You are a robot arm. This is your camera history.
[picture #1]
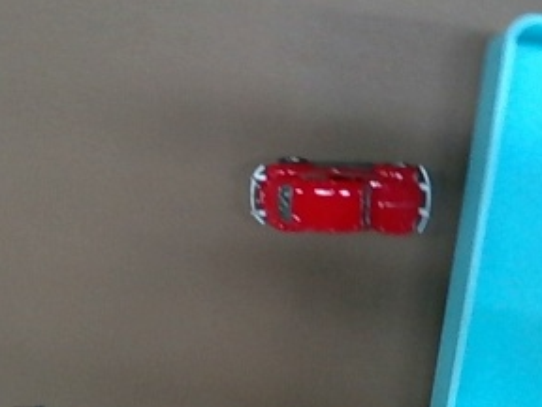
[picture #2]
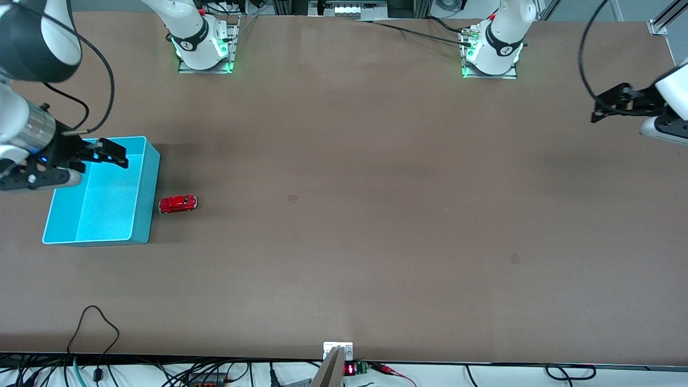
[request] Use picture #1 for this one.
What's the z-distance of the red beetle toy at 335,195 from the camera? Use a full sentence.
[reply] The z-distance from the camera to the red beetle toy at 335,195 is 45 cm.
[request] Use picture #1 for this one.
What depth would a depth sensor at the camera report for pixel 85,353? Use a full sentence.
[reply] Pixel 85,353 sits 53 cm from the camera.
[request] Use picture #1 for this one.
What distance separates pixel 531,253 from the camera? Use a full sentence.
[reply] The camera sees pixel 531,253 at a depth of 48 cm.
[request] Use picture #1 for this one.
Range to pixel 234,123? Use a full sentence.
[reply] Relative to the camera, pixel 234,123 sits at a depth of 48 cm.
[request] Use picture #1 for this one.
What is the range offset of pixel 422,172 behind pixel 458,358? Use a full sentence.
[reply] Pixel 422,172 sits deeper in the scene than pixel 458,358, by 7 cm.
